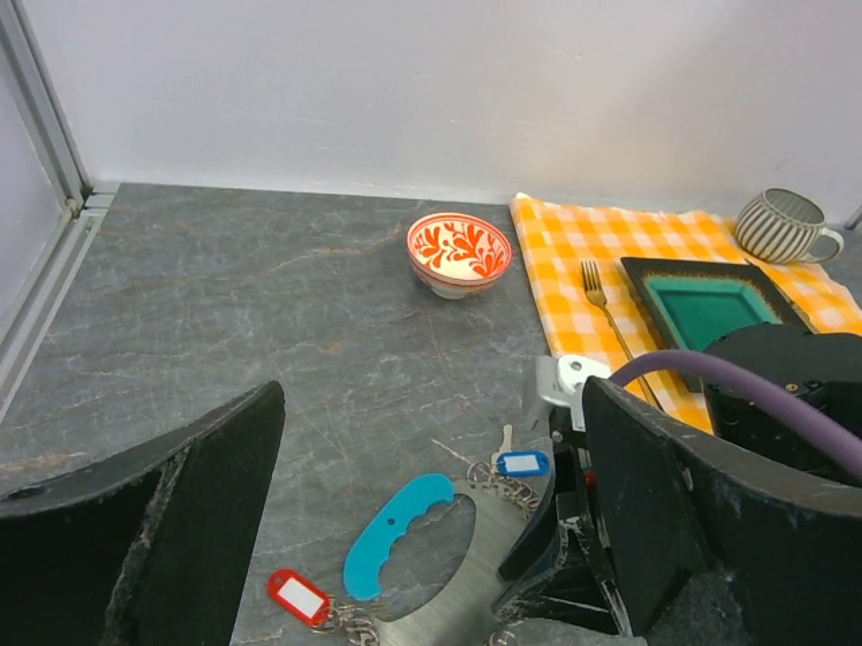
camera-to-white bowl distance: 61.4 centimeters
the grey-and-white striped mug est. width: 13.2 centimeters
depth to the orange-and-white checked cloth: 61.7 centimeters
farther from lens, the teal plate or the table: the teal plate
